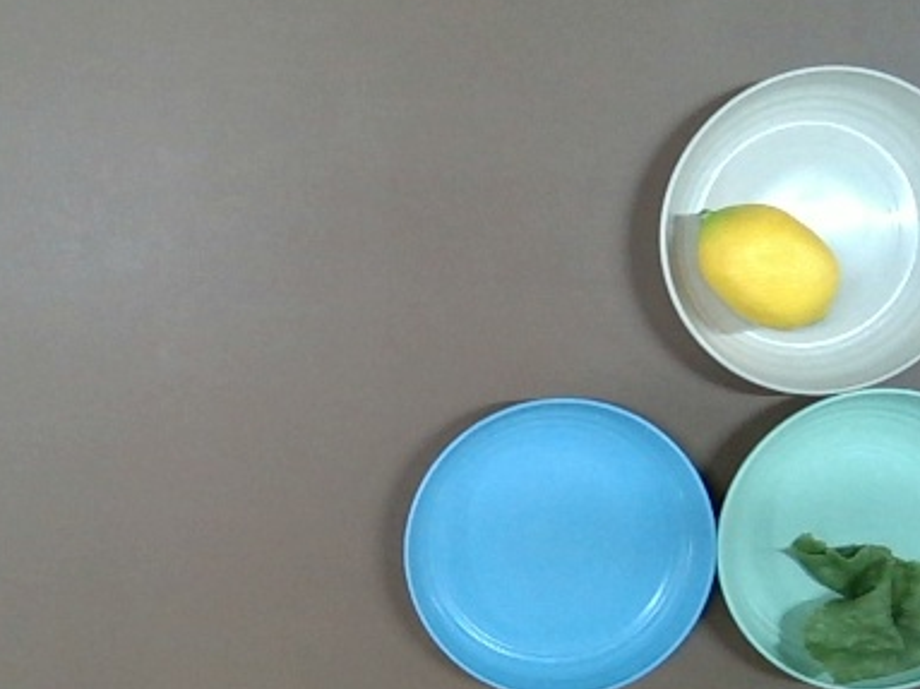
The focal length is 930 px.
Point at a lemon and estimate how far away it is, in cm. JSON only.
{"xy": [765, 262], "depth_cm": 53.7}
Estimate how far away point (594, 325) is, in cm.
60.0
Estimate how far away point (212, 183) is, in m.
0.601
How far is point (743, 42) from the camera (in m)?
0.575
